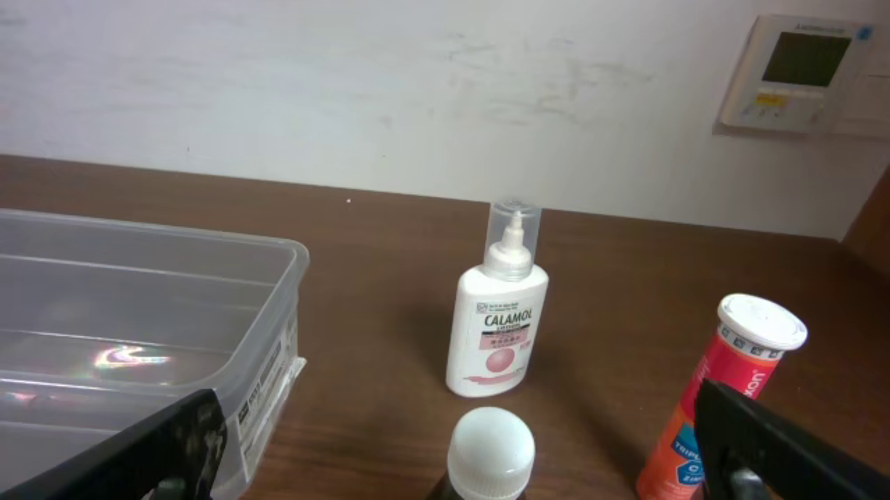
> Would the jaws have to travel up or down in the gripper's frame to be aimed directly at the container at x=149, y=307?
down
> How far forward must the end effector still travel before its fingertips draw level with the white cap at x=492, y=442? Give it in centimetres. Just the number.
4.5
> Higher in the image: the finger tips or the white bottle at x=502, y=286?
the white bottle at x=502, y=286
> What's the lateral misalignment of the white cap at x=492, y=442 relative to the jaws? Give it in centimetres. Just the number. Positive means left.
-1.8
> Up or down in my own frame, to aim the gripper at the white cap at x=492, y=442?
down
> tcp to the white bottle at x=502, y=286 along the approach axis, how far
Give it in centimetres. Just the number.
17.1
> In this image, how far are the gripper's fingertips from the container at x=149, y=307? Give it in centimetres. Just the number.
30.1
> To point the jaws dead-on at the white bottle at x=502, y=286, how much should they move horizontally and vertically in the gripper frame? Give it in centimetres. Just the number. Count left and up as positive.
-3.7, -6.5
